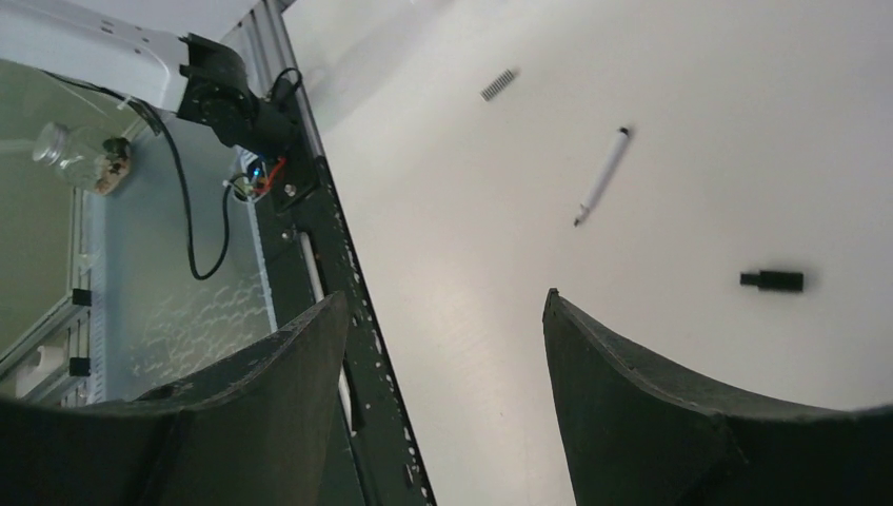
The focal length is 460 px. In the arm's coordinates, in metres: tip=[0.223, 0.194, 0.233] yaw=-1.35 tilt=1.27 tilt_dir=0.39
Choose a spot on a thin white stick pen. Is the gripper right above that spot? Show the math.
Thin white stick pen: pixel (602, 177)
Going straight down, the gripper lands at: (593, 362)
Offset right in the image ≈ 0.024 m
Offset up in the image ≈ 0.144 m
Image right, in the arm's axes = (cos(yaw), sin(yaw)) = (cos(-1.35), sin(-1.35)) = (0.219, -0.976)
Image up, in the arm's axes = (-sin(yaw), cos(yaw)) = (0.976, 0.219)
Move = offset right × image right + offset up × image up = 0.024 × (0.219, -0.976) + 0.144 × (0.976, 0.219) = (0.146, 0.008) m
Goal = tip + move = (0.223, 0.194) + (0.146, 0.008) = (0.369, 0.202) m
Length of the move = √(0.146² + 0.008²) = 0.146 m
Lined up (within 0.02 m)? 0.146 ≥ 0.02, so no
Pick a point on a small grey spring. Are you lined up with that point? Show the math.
Small grey spring: pixel (499, 84)
Going straight down, the gripper lands at: (593, 362)
Offset right in the image ≈ -0.061 m
Offset up in the image ≈ 0.269 m
Image right, in the arm's axes = (cos(yaw), sin(yaw)) = (cos(-1.35), sin(-1.35)) = (0.219, -0.976)
Image up, in the arm's axes = (-sin(yaw), cos(yaw)) = (0.976, 0.219)
Move = offset right × image right + offset up × image up = -0.061 × (0.219, -0.976) + 0.269 × (0.976, 0.219) = (0.249, 0.118) m
Goal = tip + move = (0.223, 0.194) + (0.249, 0.118) = (0.472, 0.312) m
Length of the move = √(0.249² + 0.118²) = 0.276 m
Lined up (within 0.02 m)? 0.276 ≥ 0.02, so no
